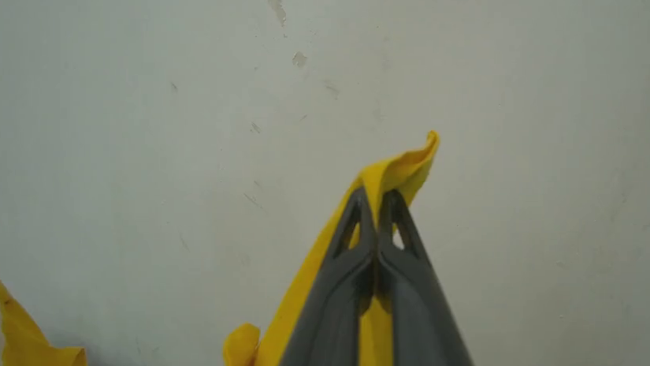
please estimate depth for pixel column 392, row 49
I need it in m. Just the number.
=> 0.39
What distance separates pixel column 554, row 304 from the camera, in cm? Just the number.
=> 37
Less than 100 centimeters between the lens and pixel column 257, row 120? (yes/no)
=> Yes
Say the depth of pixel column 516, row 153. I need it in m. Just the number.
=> 0.36
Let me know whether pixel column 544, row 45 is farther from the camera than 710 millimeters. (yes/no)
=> No
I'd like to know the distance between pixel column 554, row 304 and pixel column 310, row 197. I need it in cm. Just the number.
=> 28
